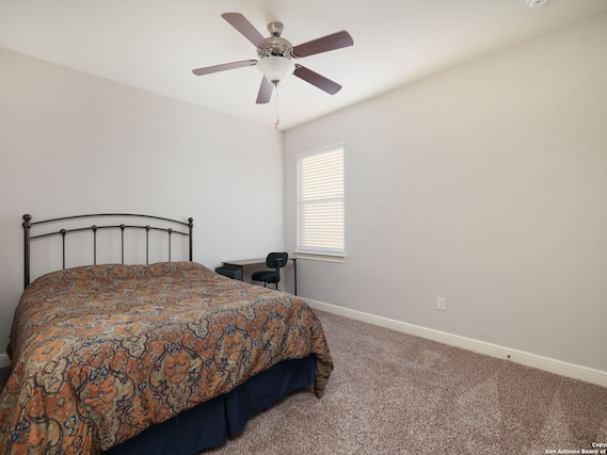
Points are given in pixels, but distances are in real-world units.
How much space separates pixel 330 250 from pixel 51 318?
118 inches

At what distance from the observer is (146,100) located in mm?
3217

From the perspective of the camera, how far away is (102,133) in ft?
9.58

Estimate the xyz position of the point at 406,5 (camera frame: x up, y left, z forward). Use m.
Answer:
(1.53, -0.71, 2.04)

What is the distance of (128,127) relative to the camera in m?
3.09

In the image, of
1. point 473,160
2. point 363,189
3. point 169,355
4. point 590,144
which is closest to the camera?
point 169,355

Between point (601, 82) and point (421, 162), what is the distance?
1.33 metres

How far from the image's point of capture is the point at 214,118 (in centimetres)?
381

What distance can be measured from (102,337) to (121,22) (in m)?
2.22

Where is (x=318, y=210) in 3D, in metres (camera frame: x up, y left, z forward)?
(0.24, -0.21, 4.18)

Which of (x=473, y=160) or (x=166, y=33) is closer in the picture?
(x=166, y=33)

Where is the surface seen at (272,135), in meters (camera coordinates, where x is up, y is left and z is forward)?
(1.41, 0.48, 4.49)

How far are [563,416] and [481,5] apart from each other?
269 centimetres

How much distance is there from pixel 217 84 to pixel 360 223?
2.24 meters

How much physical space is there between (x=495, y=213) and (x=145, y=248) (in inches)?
137

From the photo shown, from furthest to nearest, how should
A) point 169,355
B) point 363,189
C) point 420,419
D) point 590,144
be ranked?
point 363,189, point 590,144, point 420,419, point 169,355

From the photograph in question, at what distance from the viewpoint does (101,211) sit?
2.91 meters

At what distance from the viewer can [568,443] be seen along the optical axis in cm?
159

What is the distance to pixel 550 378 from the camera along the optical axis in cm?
223

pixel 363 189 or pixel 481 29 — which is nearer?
pixel 481 29

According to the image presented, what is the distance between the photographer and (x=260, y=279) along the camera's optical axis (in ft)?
12.3

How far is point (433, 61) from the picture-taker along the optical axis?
107 inches
